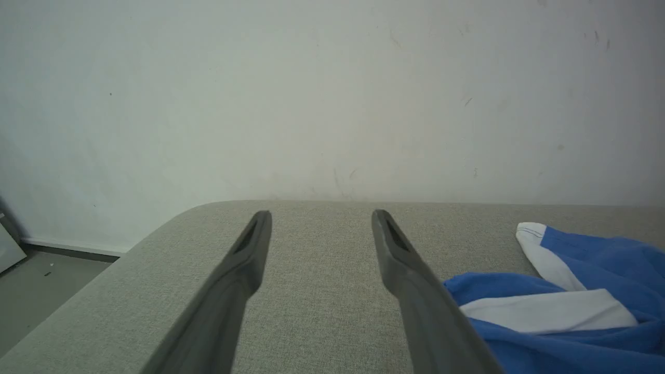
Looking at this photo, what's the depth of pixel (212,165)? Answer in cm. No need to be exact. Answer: 58 cm
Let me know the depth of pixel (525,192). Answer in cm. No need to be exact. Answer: 46 cm
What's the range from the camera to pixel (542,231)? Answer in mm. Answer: 254 mm
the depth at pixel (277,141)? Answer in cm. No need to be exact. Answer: 51 cm
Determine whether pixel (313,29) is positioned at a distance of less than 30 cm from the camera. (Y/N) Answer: N
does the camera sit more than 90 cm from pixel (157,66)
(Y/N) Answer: N
